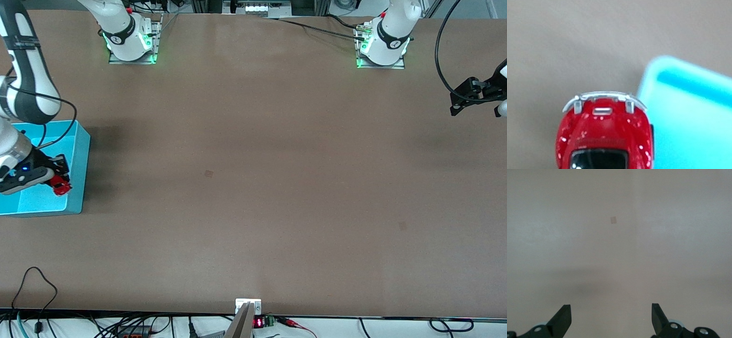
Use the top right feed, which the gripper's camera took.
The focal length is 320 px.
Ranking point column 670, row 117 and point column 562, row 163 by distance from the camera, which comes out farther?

point column 670, row 117

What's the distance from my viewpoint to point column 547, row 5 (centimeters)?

approx. 30.9 cm

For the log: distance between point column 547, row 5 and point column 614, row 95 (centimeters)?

approx. 18.2 cm

